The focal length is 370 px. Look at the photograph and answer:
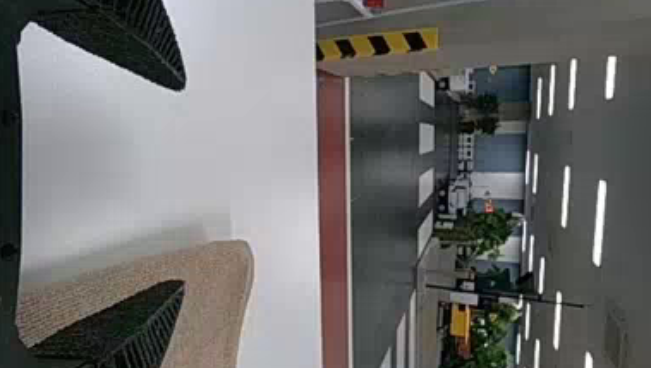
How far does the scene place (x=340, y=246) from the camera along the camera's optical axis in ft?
10.33

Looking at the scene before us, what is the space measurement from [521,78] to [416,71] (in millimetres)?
9989

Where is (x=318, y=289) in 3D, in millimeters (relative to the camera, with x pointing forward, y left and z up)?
(541, 10, -154)

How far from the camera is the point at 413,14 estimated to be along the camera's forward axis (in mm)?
1855

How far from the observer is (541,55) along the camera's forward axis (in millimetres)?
2136

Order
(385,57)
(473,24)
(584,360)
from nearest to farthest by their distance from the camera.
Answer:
1. (473,24)
2. (385,57)
3. (584,360)

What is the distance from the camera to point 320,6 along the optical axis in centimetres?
199.0

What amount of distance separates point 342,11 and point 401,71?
0.73 meters

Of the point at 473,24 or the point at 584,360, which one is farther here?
the point at 584,360

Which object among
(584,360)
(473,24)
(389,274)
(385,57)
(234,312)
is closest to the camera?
(234,312)

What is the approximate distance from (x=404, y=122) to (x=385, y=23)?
355.1cm

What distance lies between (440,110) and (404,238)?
4859mm

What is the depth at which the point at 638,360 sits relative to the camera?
400.7cm

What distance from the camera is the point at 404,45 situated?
1930mm

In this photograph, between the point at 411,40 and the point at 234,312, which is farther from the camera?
the point at 411,40

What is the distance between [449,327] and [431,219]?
9.991ft

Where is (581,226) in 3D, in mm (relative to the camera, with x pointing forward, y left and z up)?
(6494, -4575, -753)

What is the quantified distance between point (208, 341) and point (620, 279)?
19.246 ft

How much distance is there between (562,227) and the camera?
25.518 feet

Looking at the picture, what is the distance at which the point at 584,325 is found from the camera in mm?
5967

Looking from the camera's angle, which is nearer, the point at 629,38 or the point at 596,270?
the point at 629,38

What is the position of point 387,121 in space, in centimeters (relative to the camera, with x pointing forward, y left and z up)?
(446.1, -74.5, 75.3)

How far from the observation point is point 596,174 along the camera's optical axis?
5692 mm
